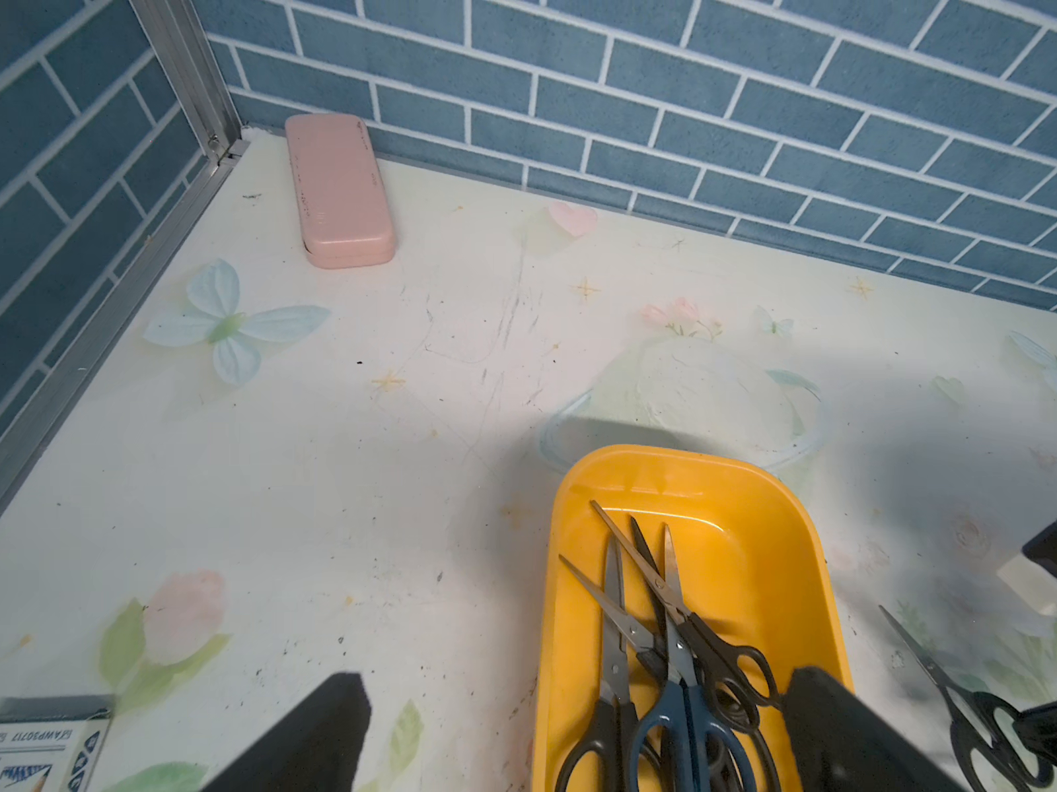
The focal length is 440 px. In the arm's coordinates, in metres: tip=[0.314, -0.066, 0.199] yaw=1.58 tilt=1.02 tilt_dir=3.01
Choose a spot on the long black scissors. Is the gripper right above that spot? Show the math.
Long black scissors: pixel (1000, 752)
Spot straight below the gripper: (503, 690)
Offset right in the picture ~ 0.272 m
Offset up in the picture ~ -0.029 m
Picture right, in the arm's axes = (cos(yaw), sin(yaw)) = (cos(1.58), sin(1.58)) = (-0.009, 1.000)
Picture up, in the arm's axes = (-sin(yaw), cos(yaw)) = (-1.000, -0.009)
Move = offset right * picture right + offset up * picture up = 0.272 * (-0.009, 1.000) + (-0.029) * (-1.000, -0.009) = (0.027, 0.272) m
Goal = tip + move = (0.314, -0.066) + (0.027, 0.272) = (0.341, 0.206) m
Distance to move = sqrt(0.027**2 + 0.272**2) = 0.273 m
Lined up (within 0.02 m)? 0.273 >= 0.02, so no
